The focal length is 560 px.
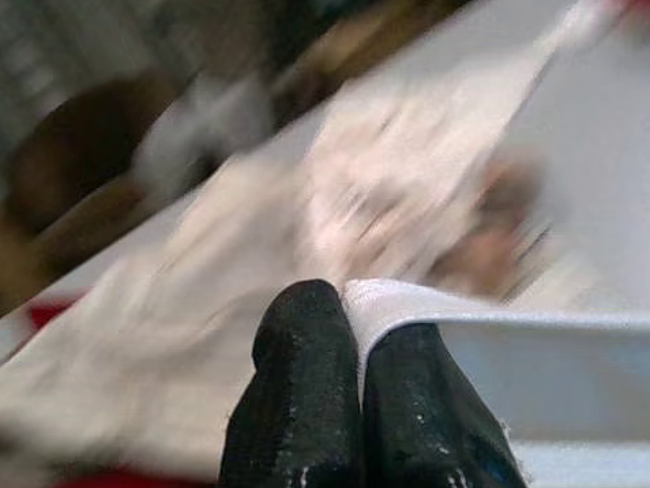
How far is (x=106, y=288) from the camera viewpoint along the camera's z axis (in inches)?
14.34

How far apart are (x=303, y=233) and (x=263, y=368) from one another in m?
0.434

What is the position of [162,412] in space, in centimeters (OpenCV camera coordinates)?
(-9.0, 9.3, 29.9)

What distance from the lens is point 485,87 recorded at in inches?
26.00

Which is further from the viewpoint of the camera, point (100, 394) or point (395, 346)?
point (100, 394)

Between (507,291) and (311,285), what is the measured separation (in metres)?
0.307

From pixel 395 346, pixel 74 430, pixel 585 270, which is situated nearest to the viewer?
pixel 395 346

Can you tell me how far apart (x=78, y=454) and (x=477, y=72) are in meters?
0.609

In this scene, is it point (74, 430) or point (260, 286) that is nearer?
point (74, 430)

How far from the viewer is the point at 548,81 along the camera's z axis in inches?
24.61

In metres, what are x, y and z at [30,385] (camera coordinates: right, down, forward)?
(-0.155, 0.074, 0.280)

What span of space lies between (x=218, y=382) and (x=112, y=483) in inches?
3.21

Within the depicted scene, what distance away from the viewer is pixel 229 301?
1.252 ft

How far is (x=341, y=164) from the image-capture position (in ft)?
2.013

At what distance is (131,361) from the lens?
0.316m

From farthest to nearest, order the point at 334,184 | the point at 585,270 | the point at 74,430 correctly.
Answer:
the point at 334,184, the point at 585,270, the point at 74,430

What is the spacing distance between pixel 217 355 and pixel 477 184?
0.808ft

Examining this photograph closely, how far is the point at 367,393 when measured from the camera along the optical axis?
70 millimetres

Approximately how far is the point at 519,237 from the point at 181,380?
9.98 inches

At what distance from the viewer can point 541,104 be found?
0.595 metres

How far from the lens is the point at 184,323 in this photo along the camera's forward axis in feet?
1.167

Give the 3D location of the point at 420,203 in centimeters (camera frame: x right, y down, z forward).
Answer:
(7.4, -3.1, 43.7)
